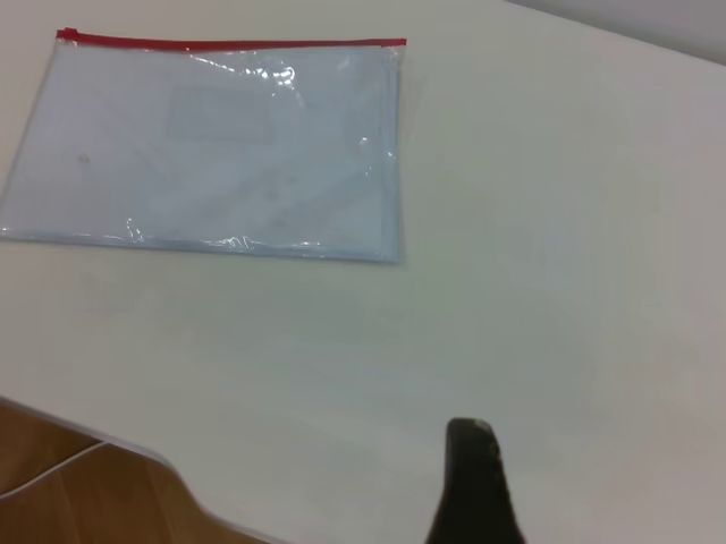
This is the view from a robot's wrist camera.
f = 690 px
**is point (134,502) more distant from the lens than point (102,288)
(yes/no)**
Yes

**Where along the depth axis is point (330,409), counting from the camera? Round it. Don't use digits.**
Forty-eight centimetres

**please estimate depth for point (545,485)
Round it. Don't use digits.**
Forty-six centimetres

